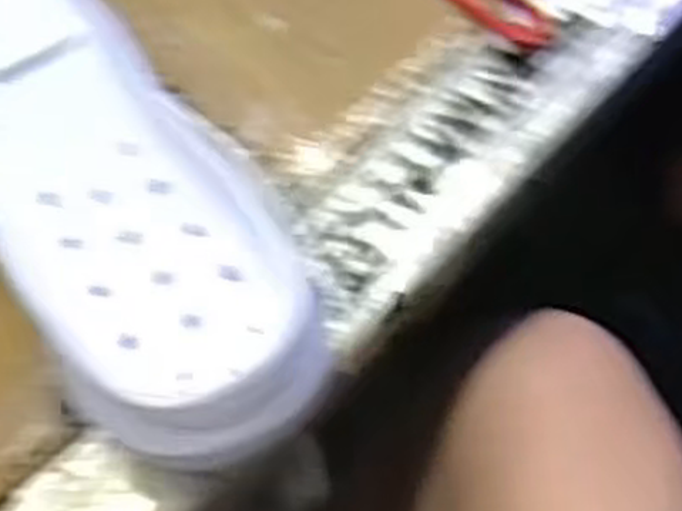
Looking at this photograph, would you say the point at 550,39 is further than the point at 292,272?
Yes

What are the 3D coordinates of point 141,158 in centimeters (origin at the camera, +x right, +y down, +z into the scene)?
(-6.7, -3.3, 37.4)

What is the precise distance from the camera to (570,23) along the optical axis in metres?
0.467

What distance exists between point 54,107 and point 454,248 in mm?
156

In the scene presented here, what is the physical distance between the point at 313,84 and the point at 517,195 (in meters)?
0.093

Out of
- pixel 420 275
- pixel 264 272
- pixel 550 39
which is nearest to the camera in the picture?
pixel 264 272

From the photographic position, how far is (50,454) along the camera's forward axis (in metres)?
0.391

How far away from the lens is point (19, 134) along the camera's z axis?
379 mm

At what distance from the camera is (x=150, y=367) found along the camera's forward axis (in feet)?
1.109

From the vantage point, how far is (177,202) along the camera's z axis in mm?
365

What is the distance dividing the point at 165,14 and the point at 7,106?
0.094m

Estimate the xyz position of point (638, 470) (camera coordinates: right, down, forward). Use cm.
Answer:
(12.1, 8.8, 46.4)

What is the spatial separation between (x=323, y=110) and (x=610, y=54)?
12.0 cm

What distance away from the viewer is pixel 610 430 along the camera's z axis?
469 mm

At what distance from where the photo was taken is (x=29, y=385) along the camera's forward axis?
398 millimetres

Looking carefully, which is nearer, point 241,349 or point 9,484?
point 241,349

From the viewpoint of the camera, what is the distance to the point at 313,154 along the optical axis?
43.6cm

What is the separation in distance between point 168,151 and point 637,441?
233 mm

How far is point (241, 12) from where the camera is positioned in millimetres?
461

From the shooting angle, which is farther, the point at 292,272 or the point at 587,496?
the point at 587,496

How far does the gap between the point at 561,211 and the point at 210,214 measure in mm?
904

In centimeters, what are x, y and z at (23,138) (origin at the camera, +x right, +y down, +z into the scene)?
(-10.9, -4.0, 37.9)

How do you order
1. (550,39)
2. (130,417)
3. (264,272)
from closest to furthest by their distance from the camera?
(130,417), (264,272), (550,39)
